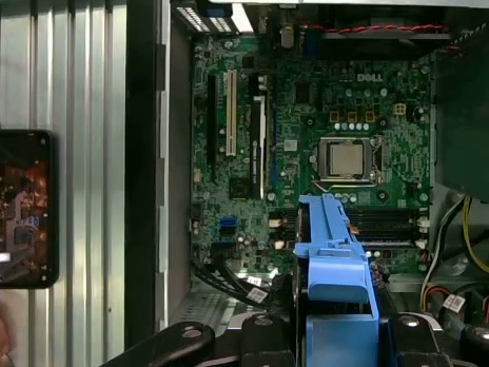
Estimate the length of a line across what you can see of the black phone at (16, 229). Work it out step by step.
True size ≈ 16.4 cm
Edge pixels: (15, 130), (17, 288)
Size in the image = sqrt((17 - 15)^2 + (288 - 130)^2) = 158 px
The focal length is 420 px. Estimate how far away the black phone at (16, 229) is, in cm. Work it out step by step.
Depth = focal length * true size / size in the image = 420 * 16.4 / 158 = 43.6 cm
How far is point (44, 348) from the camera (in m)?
0.442
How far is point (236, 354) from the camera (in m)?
0.101
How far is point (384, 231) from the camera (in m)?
0.421
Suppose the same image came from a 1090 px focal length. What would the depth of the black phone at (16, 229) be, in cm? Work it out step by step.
Depth = focal length * true size / size in the image = 1090 * 16.4 / 158 = 113.1 cm
